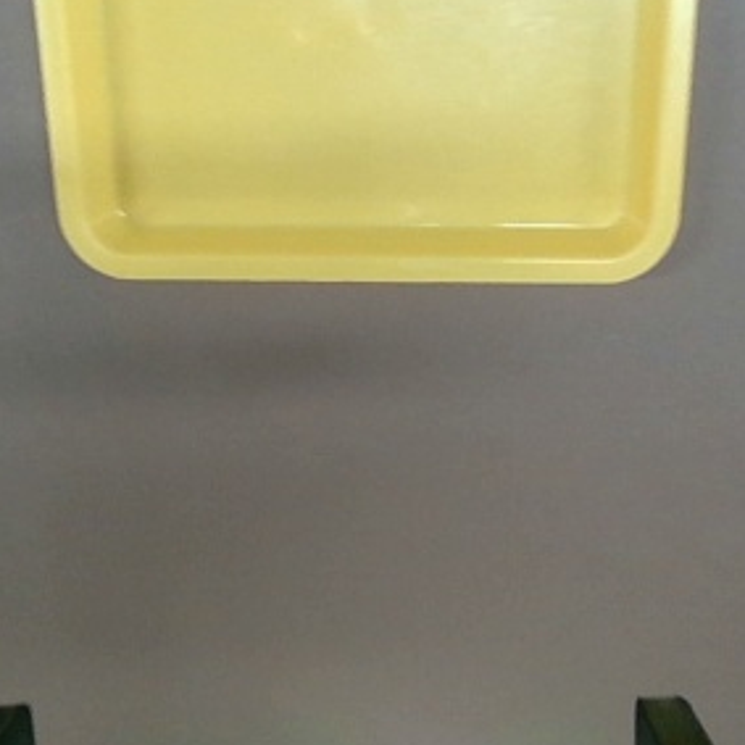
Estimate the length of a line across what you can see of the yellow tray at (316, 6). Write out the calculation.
Physical size ~ 33.2 cm
Endpoints: (35, 6), (693, 6)
Apparent size = 693 - 35 = 658 px
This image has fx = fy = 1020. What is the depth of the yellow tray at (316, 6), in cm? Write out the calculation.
Distance = focal length * physical size / apparent size = 1020 * 33.2 / 658 = 51.5 cm
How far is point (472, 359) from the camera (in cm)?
59.0
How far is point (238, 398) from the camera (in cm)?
60.7
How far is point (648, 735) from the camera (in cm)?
14.2
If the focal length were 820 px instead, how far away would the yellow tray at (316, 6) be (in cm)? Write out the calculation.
Distance = focal length * physical size / apparent size = 820 * 33.2 / 658 = 41.4 cm
